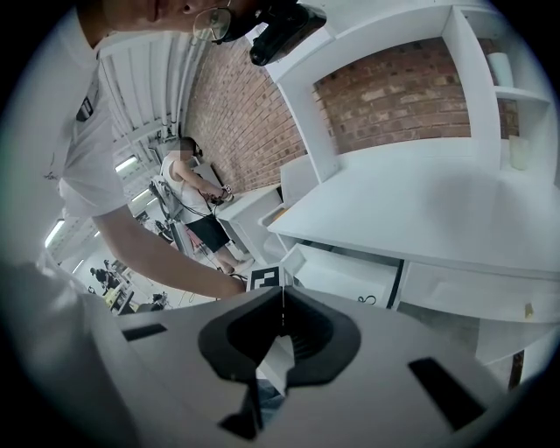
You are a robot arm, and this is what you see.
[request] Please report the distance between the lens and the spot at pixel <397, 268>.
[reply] 253mm
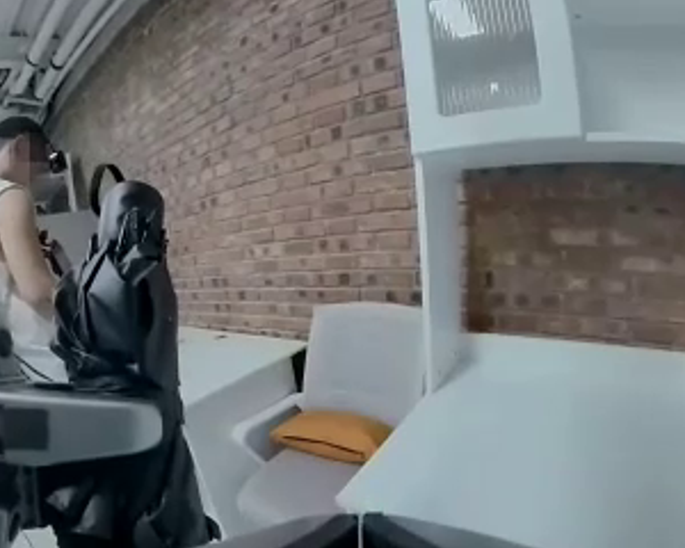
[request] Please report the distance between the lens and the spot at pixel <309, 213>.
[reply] 1223mm
